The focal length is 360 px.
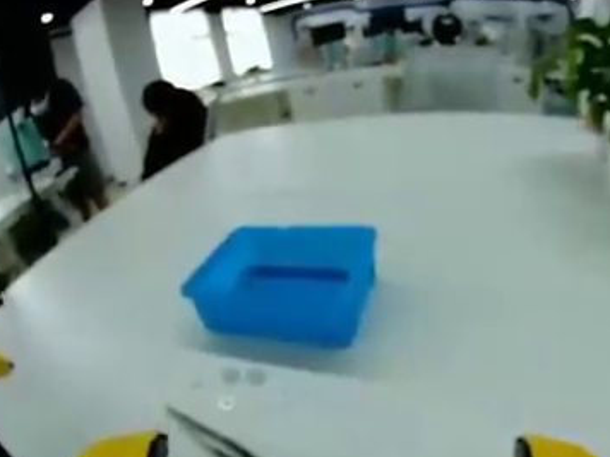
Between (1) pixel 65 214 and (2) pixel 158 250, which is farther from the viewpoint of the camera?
(1) pixel 65 214

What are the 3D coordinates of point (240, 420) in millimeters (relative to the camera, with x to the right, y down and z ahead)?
(-53, 147, 251)

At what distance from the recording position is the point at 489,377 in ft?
0.77

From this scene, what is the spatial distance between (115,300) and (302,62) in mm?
5433

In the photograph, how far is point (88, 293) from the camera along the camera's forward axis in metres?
0.49

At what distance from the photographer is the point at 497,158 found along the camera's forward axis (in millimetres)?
620

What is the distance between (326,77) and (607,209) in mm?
2505

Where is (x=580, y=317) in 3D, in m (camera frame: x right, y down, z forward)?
(0.248, 0.076, 0.253)

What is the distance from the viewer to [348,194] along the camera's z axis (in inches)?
23.12

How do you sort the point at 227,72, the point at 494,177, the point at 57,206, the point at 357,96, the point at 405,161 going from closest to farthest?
1. the point at 494,177
2. the point at 405,161
3. the point at 57,206
4. the point at 357,96
5. the point at 227,72

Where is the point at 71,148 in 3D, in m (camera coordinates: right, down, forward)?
(-1.587, -0.576, 2.057)

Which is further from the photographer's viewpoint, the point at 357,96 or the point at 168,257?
the point at 357,96

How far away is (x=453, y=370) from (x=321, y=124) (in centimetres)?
97.4

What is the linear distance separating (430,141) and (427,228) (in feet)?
1.33

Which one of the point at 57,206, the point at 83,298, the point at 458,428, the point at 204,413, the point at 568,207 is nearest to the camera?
the point at 458,428

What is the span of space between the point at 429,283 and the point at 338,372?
5.43 inches

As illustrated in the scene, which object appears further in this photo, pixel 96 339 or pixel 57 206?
pixel 57 206

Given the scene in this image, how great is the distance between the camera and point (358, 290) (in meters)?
0.29

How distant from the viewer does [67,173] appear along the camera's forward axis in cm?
194.1

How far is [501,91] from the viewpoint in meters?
1.38

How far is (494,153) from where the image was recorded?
64.3cm

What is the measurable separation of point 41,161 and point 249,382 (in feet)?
5.89

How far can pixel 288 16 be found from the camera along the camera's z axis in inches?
207.40
